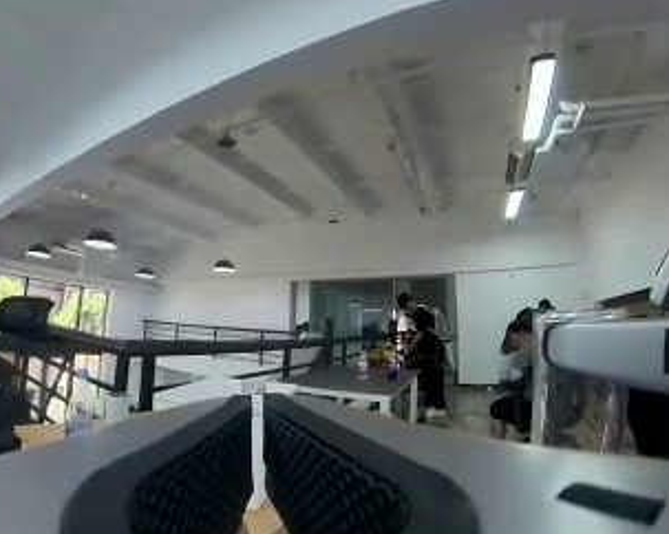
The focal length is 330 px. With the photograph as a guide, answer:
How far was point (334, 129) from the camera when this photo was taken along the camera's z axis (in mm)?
4397

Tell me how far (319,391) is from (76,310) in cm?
641.8

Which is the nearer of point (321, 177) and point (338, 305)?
point (321, 177)

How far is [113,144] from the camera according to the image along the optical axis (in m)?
1.69

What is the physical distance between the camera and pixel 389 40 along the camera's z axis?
1.14 meters

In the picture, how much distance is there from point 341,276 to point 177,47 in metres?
5.96

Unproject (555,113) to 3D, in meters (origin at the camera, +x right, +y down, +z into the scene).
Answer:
(2.100, -1.344, 2.756)

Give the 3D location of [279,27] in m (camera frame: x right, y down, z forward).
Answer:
(-0.200, -1.048, 1.236)

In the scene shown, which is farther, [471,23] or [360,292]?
[360,292]

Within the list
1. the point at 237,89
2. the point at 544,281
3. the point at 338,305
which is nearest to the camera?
the point at 237,89

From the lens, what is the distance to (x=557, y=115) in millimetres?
2803

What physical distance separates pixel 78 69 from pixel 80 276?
17.903 ft

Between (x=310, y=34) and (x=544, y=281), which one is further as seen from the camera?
(x=544, y=281)

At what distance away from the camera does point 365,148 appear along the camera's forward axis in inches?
195.77

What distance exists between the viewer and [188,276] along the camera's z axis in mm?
7748

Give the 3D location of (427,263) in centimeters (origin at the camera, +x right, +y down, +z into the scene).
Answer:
(185.9, -5.5, 678.4)

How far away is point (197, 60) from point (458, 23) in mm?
1238

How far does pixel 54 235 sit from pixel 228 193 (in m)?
4.08

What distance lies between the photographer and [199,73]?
1383 millimetres

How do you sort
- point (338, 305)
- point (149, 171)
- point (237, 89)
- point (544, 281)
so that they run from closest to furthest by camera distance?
point (237, 89), point (149, 171), point (544, 281), point (338, 305)

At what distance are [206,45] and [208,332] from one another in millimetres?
7129

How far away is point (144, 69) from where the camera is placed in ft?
5.44

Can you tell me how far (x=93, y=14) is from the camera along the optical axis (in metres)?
2.02
